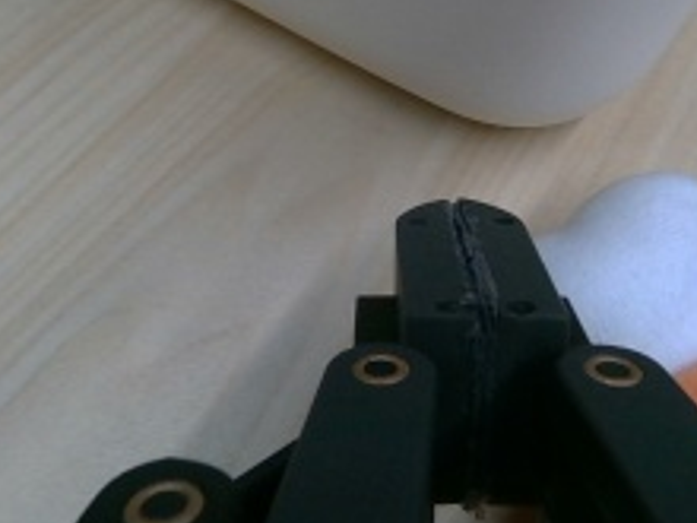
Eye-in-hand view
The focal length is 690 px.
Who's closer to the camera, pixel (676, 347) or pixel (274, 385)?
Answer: Pixel (676, 347) is nearer.
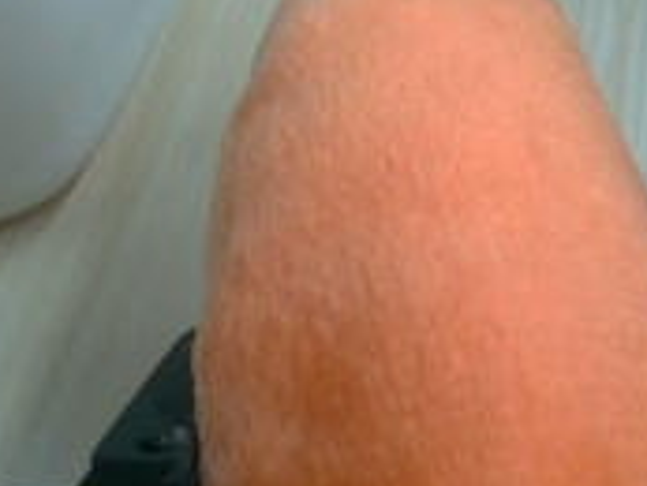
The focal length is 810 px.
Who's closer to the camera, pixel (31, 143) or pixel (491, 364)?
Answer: Pixel (491, 364) is nearer.
